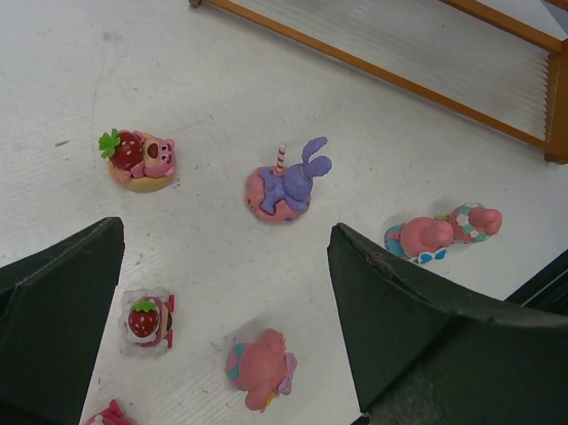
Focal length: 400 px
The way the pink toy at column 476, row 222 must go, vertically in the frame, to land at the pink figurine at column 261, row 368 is down.
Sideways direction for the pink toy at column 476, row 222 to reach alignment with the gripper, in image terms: left.
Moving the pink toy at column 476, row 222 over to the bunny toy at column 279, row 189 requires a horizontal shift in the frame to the left.
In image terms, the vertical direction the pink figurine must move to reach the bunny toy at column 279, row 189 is up.
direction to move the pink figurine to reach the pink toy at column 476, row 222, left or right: right
